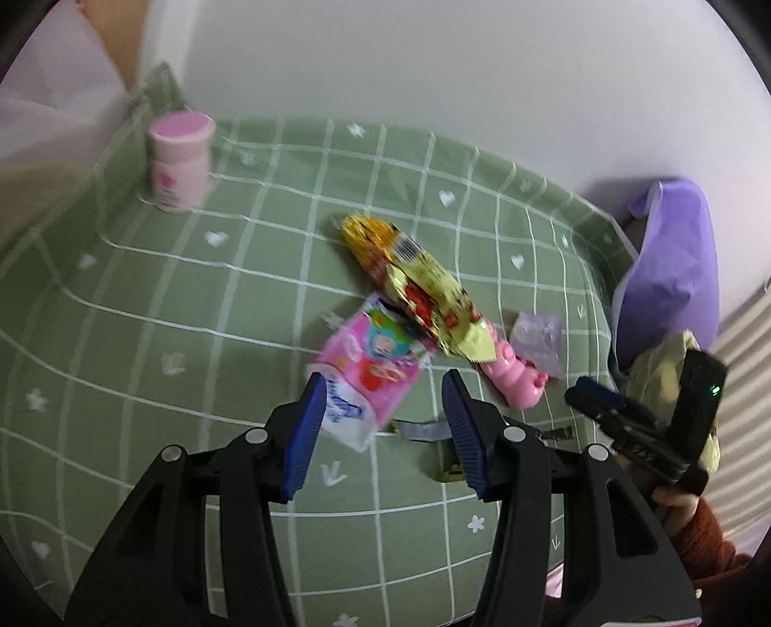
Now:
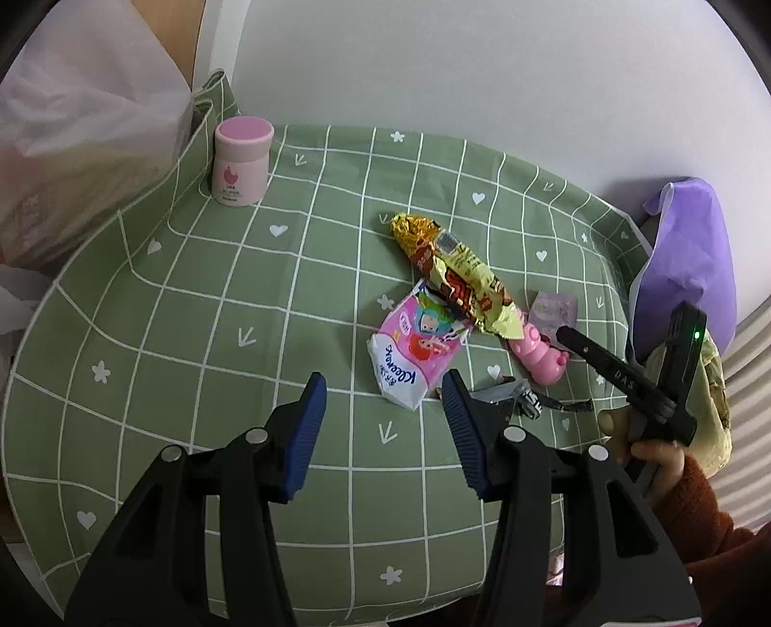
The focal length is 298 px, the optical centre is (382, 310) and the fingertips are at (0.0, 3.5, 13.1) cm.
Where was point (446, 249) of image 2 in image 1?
[407, 257]
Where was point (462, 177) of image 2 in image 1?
[429, 176]
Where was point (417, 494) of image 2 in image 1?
[371, 540]
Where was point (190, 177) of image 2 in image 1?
[120, 183]
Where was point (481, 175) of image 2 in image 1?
[450, 173]
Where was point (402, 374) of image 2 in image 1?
[348, 409]
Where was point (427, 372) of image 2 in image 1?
[378, 405]
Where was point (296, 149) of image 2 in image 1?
[244, 147]
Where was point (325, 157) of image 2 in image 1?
[274, 155]
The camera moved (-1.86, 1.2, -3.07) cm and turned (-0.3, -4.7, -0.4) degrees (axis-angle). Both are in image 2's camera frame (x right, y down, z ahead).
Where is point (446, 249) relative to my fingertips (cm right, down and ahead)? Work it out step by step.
Match in image 1: (407, 257)
Lens distortion: too large to triangulate
Depth by eye ≈ 24.4 cm
Right of the camera ≈ 5.4 cm
Down from the camera ≈ -5.2 cm
Offset = (right, down, depth) − fingertips = (5.4, -5.2, 24.4) − (0.0, 3.5, 13.1) = (5.4, -8.7, 11.3) cm
If I closed now, would that point be between the fingertips? no
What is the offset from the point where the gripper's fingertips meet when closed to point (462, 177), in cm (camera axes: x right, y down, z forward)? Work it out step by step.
Match in image 1: (429, 176)
Lens distortion: too large to triangulate
Depth by eye ≈ 29.0 cm
Right of the camera ≈ 8.6 cm
Down from the camera ≈ -14.3 cm
Offset = (right, down, depth) − fingertips = (8.6, -14.3, 29.0) − (0.0, 3.5, 13.1) = (8.6, -17.8, 15.9) cm
If I closed now, would that point be between the fingertips? no
